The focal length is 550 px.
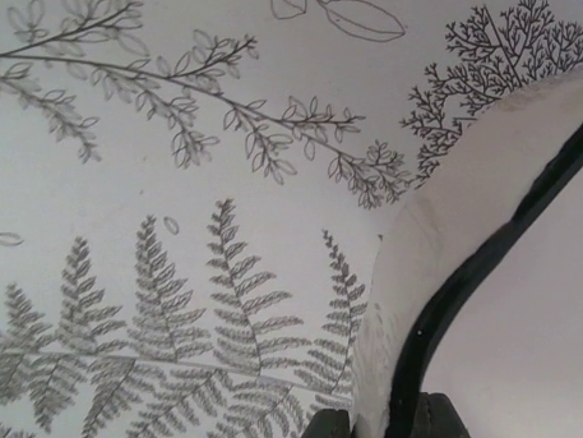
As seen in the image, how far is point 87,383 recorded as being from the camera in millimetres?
160

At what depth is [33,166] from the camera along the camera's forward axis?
13.6cm

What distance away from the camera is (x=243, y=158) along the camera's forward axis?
0.465 feet

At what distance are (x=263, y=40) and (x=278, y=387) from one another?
0.10m

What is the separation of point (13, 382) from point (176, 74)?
0.10 meters

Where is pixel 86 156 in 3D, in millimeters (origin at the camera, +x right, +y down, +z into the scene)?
(-48, -15, 137)

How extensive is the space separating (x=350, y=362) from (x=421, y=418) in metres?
0.09

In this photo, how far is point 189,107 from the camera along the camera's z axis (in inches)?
5.35

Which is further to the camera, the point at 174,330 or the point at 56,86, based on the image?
the point at 174,330

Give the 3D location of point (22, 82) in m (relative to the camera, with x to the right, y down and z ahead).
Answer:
(-0.059, -0.030, 0.129)

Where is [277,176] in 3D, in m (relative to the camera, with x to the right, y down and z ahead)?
(-0.003, -0.011, 0.145)

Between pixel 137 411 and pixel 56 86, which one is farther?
pixel 137 411

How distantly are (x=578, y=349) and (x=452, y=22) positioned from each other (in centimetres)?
9.9

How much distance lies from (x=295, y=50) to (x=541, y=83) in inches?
2.67

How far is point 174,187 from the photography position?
14.2cm

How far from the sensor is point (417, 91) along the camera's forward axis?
0.462 ft

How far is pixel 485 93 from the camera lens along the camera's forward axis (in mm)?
143

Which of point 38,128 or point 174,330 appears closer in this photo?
point 38,128

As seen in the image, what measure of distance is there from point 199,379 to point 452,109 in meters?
0.11

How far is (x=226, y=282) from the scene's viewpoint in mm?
154

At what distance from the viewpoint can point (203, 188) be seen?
0.470ft
